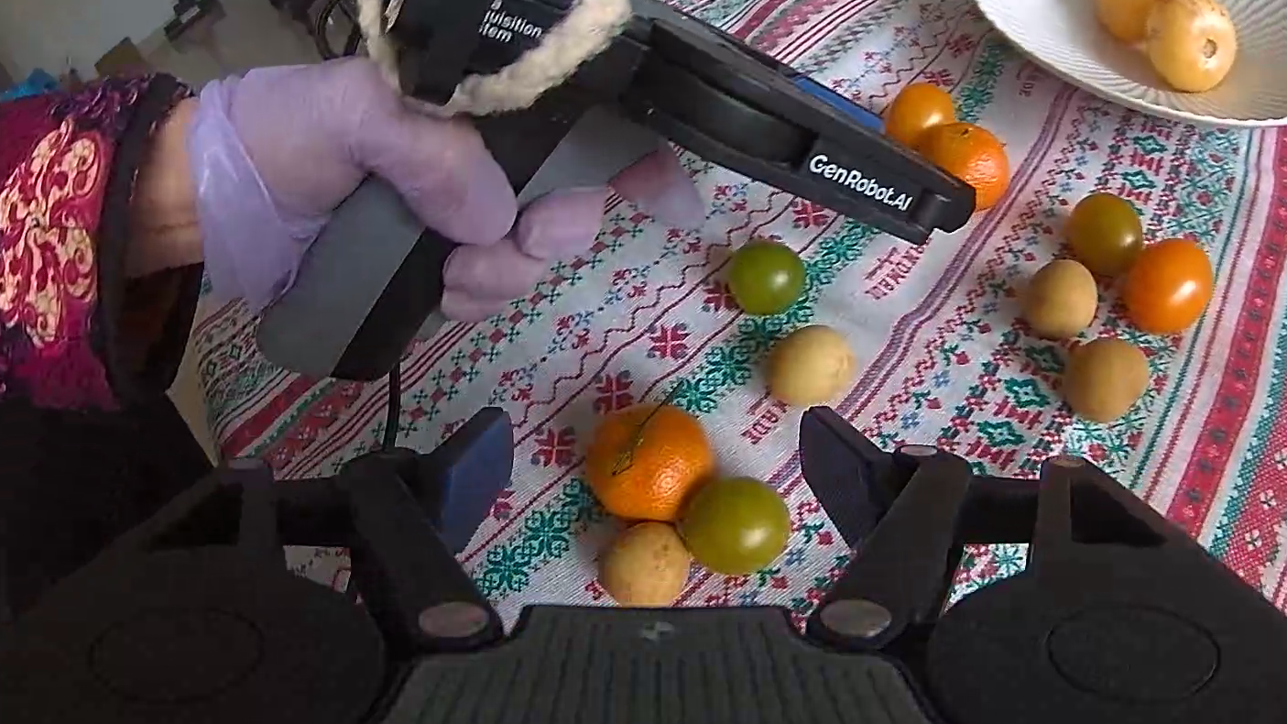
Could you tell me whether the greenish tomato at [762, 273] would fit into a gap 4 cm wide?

Yes.

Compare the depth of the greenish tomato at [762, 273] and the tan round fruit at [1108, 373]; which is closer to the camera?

The closer one is the tan round fruit.

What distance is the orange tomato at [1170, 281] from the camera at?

I'd estimate 17.9 cm.

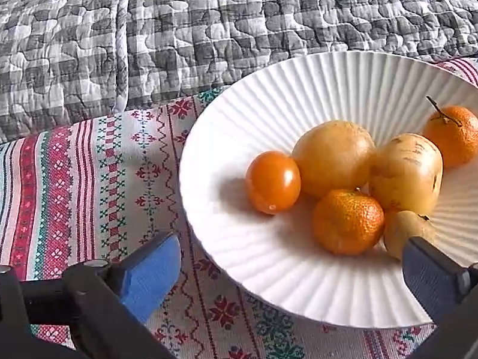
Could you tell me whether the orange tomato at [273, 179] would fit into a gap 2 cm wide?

No.

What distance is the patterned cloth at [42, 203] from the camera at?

I'd estimate 27.7 cm.

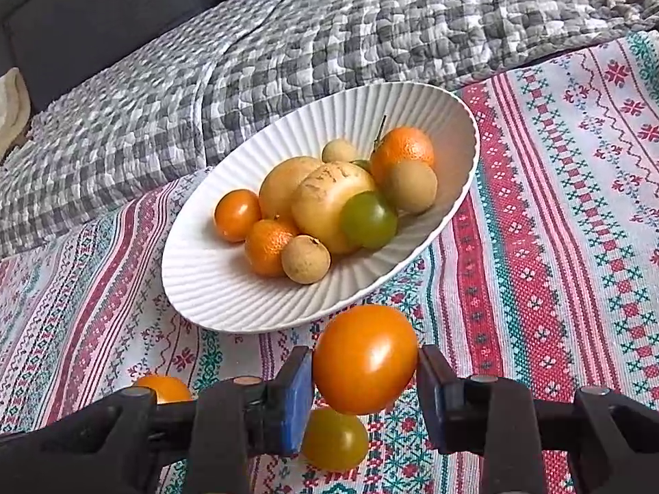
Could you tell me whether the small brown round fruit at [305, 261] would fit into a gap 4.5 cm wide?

Yes.

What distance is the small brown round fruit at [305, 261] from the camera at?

I'd estimate 26.7 cm.

